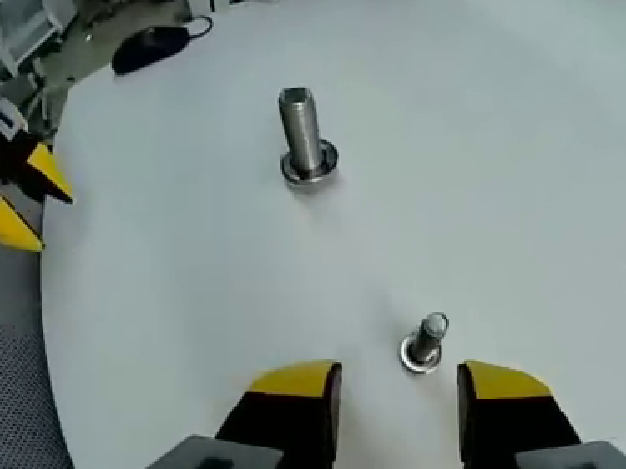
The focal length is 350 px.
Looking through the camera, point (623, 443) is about 11 cm away.
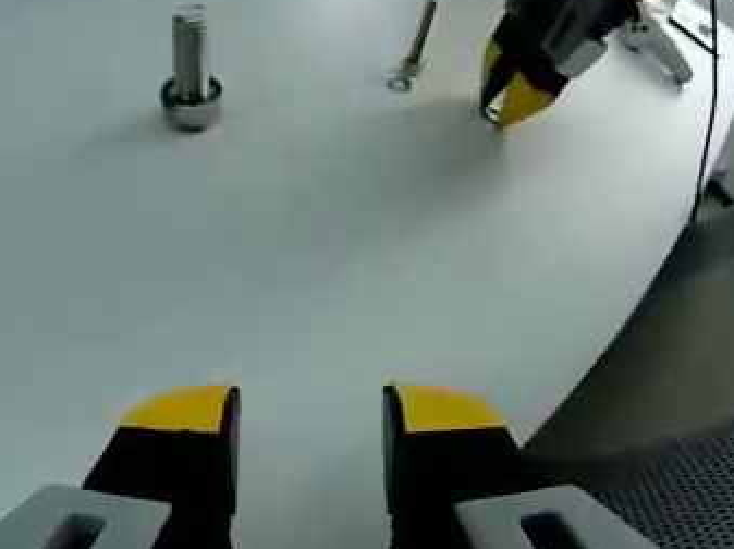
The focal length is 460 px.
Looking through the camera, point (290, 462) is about 16 cm away.
